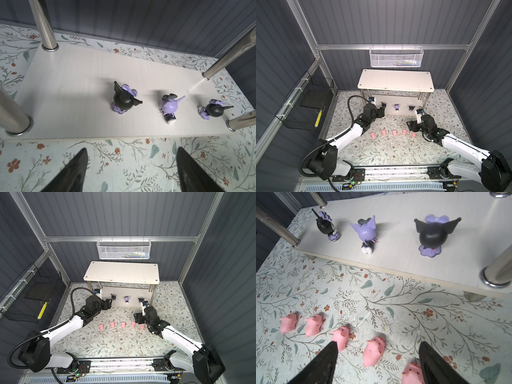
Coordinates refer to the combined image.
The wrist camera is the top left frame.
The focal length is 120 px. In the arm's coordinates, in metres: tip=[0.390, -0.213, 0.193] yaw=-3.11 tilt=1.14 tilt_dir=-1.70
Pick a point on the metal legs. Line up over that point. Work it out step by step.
Metal legs: pixel (41, 17)
Where the gripper would land: (101, 171)
Offset right in the image ≈ -0.144 m
Offset up in the image ≈ 0.193 m
Image right, in the arm's axes = (cos(yaw), sin(yaw)) = (cos(-3.11), sin(-3.11)) = (-1.000, -0.032)
Image up, in the arm's axes = (-sin(yaw), cos(yaw)) = (0.032, -1.000)
Move = offset right · image right + offset up · image up = -0.144 · (-1.000, -0.032) + 0.193 · (0.032, -1.000) = (0.150, -0.188) m
New position = tip + move = (0.390, -0.213) + (0.150, -0.188) = (0.540, -0.401) m
Length of the move = √(0.150² + (-0.188)²) = 0.241 m
Lined up already (within 0.02 m)? 0.241 ≥ 0.02, so no
